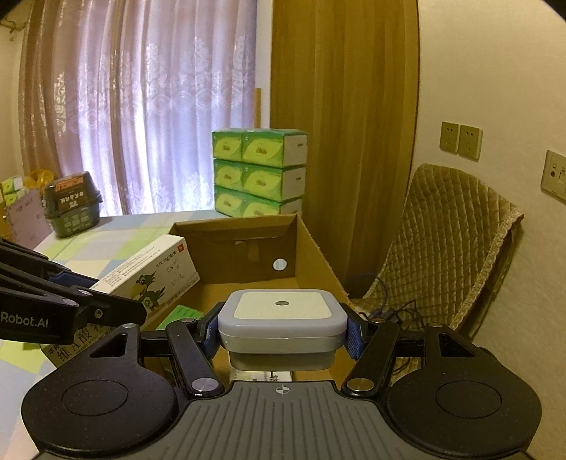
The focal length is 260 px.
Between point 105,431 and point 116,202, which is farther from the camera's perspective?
point 116,202

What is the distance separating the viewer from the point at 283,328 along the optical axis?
0.339 feet

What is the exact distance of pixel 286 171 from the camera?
1.931 feet

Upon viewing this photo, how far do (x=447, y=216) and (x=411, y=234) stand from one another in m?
0.163

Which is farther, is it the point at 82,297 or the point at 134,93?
the point at 134,93

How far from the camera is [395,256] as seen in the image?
840 mm

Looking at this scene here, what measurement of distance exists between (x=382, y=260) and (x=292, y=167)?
1.998 feet

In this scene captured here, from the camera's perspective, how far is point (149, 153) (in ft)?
4.711

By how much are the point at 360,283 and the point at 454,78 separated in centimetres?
83.6

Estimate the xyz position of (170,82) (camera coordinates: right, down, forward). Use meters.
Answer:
(-0.661, -0.963, 1.263)

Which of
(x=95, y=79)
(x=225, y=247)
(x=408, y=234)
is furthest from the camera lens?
(x=95, y=79)

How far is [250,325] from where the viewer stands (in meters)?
0.103

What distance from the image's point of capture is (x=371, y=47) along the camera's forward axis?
24.56 inches

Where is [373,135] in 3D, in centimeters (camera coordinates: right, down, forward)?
(29.5, -35.0, 76.9)

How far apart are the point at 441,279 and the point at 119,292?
27.86 inches

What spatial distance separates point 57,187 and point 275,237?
665 mm

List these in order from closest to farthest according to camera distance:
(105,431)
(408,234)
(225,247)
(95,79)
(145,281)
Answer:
(105,431), (145,281), (225,247), (408,234), (95,79)

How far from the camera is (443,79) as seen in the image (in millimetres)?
579

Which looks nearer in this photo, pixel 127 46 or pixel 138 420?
pixel 138 420

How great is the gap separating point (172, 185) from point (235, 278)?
4.394ft

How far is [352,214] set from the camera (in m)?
0.890

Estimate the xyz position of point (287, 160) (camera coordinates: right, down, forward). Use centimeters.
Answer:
(1.4, -18.9, 57.9)

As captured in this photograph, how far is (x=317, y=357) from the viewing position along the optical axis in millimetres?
109
